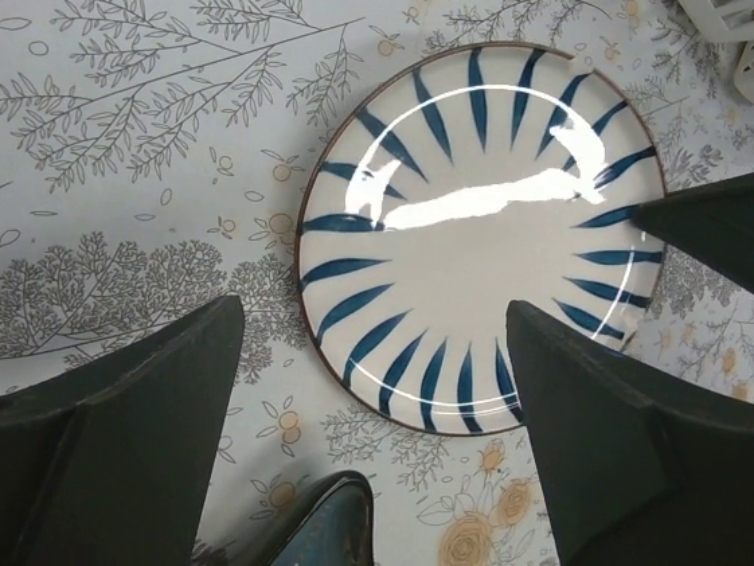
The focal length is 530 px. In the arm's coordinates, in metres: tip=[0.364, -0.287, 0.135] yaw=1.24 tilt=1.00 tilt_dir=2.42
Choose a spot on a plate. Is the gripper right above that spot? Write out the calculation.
Plate: pixel (476, 237)
Spot straight below the gripper: (253, 289)
Error right in the picture ≈ 0.117 m
Error up in the picture ≈ 0.026 m
Picture right, in the arm's axes = (cos(yaw), sin(yaw)) = (cos(1.24), sin(1.24)) = (0.325, 0.946)
Picture up, in the arm's axes = (-sin(yaw), cos(yaw)) = (-0.946, 0.325)
Move = error right * picture right + error up * picture up = 0.117 * (0.325, 0.946) + 0.026 * (-0.946, 0.325) = (0.013, 0.119) m
New position = tip + move = (0.364, -0.287) + (0.013, 0.119) = (0.377, -0.168) m
Distance to move = sqrt(0.013^2 + 0.119^2) = 0.120 m
Lined up (within 0.02 m)? 0.120 >= 0.02, so no
